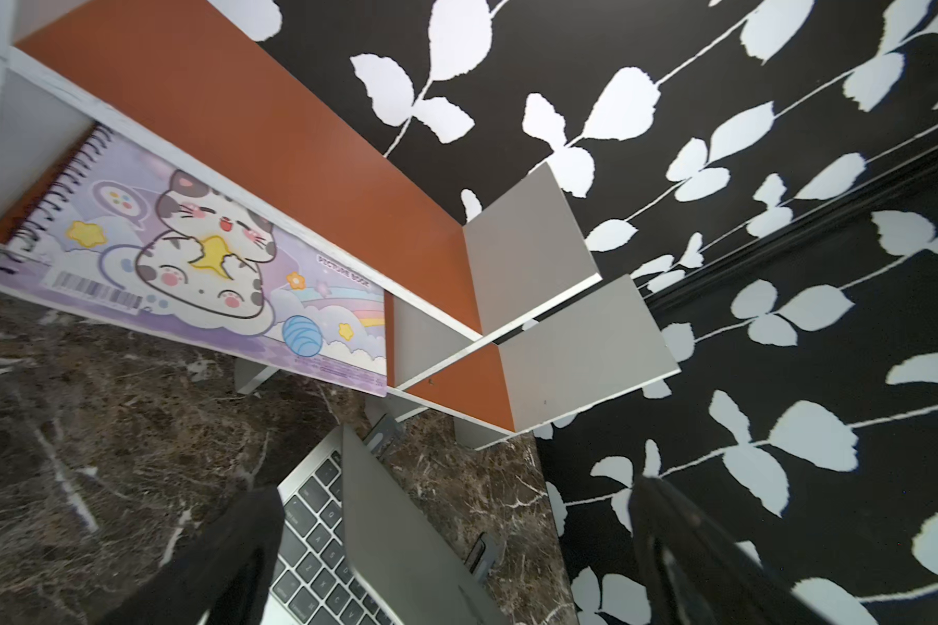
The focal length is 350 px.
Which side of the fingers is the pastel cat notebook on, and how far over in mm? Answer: 221 left
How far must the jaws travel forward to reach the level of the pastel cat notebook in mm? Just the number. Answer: 178
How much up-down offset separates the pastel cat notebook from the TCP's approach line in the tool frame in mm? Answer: 6 up
